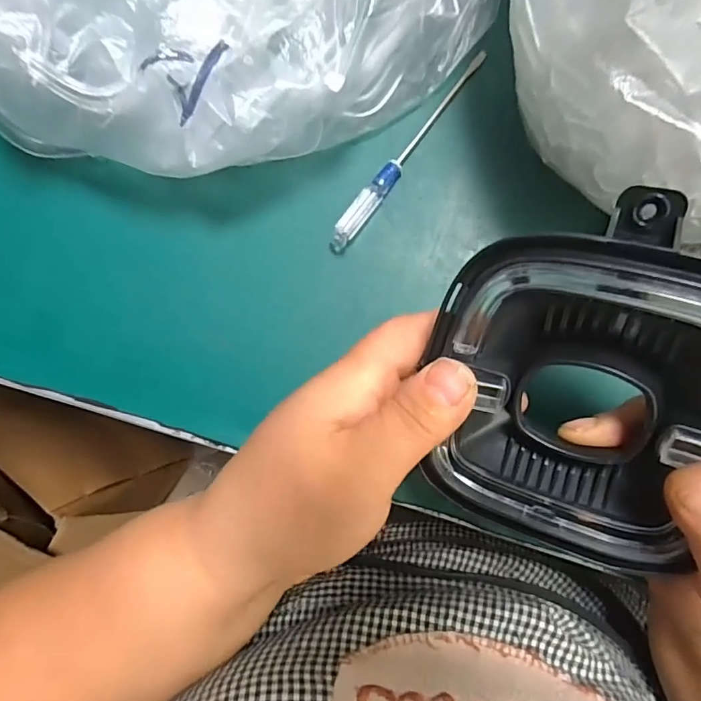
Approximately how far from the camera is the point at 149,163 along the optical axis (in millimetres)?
269

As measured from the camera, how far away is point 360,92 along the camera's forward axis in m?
0.248

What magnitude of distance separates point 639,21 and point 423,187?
13.1 cm

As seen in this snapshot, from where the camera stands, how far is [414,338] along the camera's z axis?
20.3cm

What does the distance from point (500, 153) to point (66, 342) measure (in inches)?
10.89

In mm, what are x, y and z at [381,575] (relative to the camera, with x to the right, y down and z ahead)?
(18, 128, 273)

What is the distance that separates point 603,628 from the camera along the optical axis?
258 mm

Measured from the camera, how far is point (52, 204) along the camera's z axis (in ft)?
1.016

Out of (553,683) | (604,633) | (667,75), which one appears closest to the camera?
(667,75)

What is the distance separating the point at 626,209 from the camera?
16.7cm

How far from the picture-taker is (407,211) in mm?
273

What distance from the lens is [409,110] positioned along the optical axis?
0.896 feet

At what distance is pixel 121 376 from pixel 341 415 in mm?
185

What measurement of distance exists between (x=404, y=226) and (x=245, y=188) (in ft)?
0.297

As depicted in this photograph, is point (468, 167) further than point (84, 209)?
No

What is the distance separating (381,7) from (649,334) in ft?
0.576

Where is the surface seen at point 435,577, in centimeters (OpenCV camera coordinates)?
(4.8, 12.9, 27.3)

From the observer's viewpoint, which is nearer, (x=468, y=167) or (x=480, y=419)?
(x=480, y=419)

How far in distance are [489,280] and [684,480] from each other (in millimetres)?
91

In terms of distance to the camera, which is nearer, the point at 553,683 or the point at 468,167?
the point at 553,683

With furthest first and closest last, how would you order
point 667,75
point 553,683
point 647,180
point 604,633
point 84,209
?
point 84,209, point 604,633, point 553,683, point 647,180, point 667,75

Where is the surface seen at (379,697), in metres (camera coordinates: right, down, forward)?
(0.011, 0.134, 0.183)

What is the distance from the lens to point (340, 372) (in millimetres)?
190
